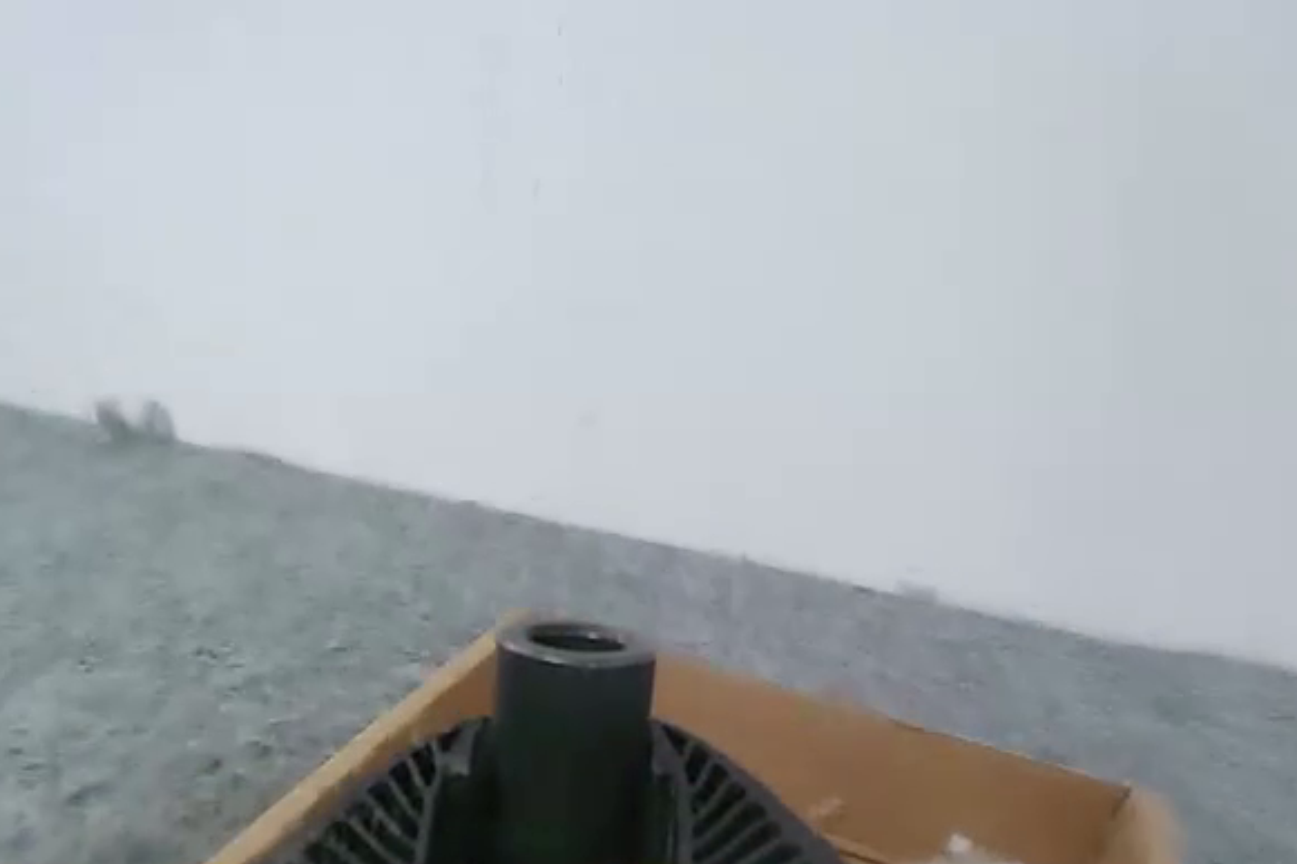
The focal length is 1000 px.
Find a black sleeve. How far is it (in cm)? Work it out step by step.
Location: (565, 807)
Endpoints: (495, 785), (647, 793)
Size in the image = √((647 − 495)² + (793 − 785)²) = 152 px
Physical size ≈ 1.7 cm
Distance = focal length × physical size ÷ size in the image = 1000 × 1.7 ÷ 152 = 11.2 cm
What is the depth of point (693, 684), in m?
0.246
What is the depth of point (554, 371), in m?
0.417
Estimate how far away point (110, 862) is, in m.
0.223
